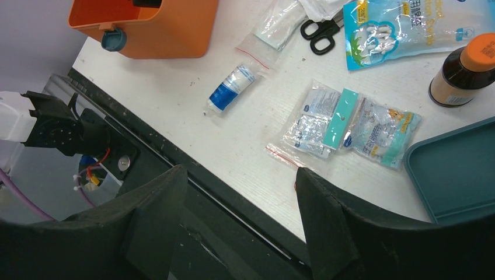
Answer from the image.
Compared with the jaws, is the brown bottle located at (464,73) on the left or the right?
Right.
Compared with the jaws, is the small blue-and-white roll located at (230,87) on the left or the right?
Left.
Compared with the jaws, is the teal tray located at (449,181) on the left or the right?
Right.
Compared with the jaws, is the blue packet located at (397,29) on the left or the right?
Right.
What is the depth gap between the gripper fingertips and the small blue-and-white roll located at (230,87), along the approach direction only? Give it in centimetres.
Roughly 22.9 centimetres.
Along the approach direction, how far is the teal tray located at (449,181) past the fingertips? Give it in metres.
Roughly 0.062 metres.
